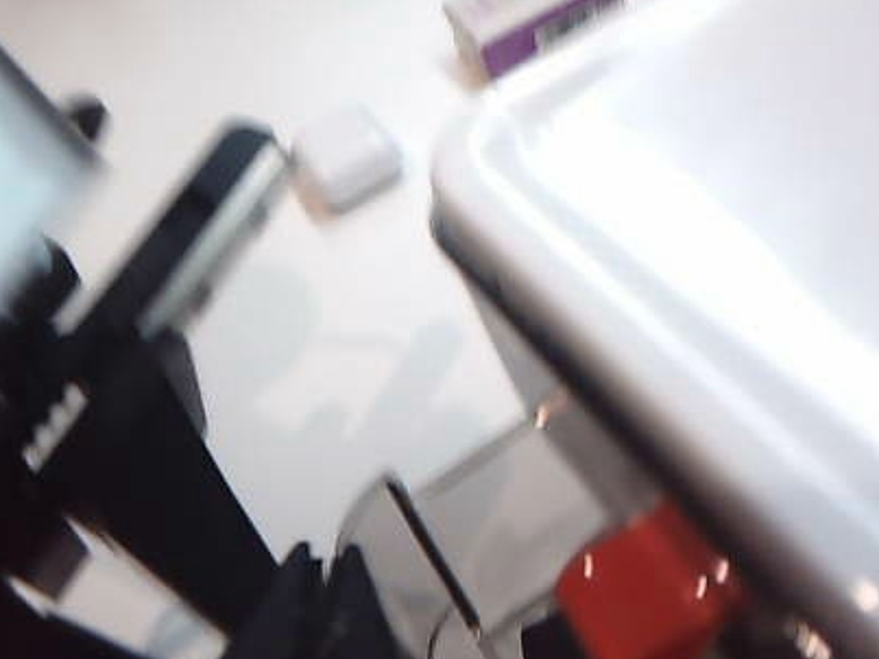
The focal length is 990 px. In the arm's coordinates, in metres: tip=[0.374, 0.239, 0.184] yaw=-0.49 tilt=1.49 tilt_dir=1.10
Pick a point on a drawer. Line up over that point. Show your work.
Drawer: pixel (847, 247)
Where the gripper would land: (355, 625)
Gap right in the picture ≈ 0.058 m
Gap up in the picture ≈ 0.032 m
Picture right, in the arm's axes = (cos(yaw), sin(yaw)) = (cos(-0.49), sin(-0.49)) = (0.882, -0.471)
Picture up, in the arm's axes = (-sin(yaw), cos(yaw)) = (0.471, 0.882)
Move = gap right × picture right + gap up × picture up = 0.058 × (0.882, -0.471) + 0.032 × (0.471, 0.882) = (0.066, 0.001) m
New position = tip + move = (0.374, 0.239) + (0.066, 0.001) = (0.440, 0.240) m
Distance to move = √(0.066² + 0.001²) = 0.066 m
Lined up to begin with (within 0.02 m)? 0.066 ≥ 0.02, so no
